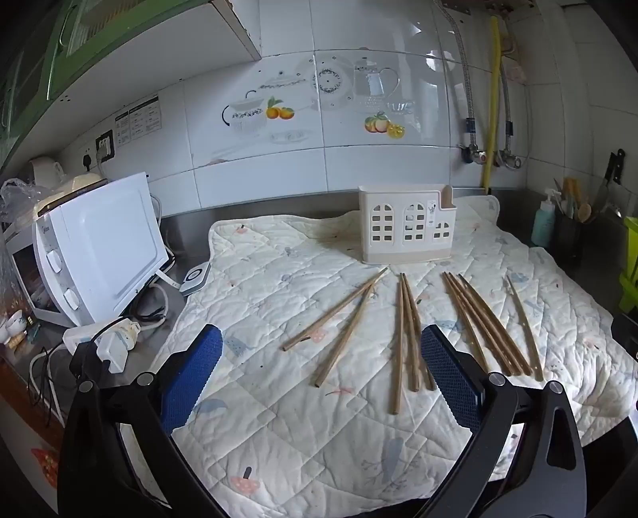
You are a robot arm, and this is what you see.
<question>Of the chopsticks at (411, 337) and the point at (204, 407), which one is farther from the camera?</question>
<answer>chopsticks at (411, 337)</answer>
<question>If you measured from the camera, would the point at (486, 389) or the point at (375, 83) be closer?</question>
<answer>point at (486, 389)</answer>
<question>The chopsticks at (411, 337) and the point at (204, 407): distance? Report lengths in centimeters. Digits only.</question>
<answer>26.2</answer>
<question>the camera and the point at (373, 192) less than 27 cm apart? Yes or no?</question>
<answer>No.</answer>
